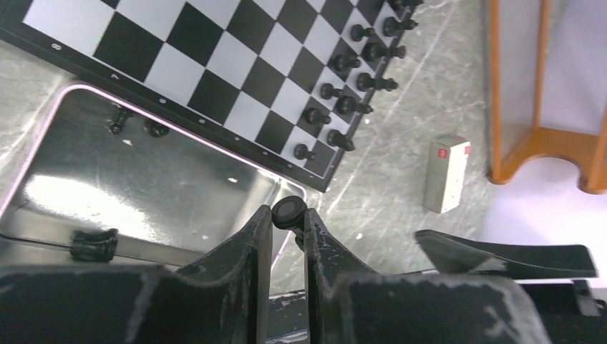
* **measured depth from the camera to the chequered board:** 9.3 inches
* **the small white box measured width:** 2.3 inches
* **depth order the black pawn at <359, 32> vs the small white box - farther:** The small white box
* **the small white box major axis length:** 4.8 inches
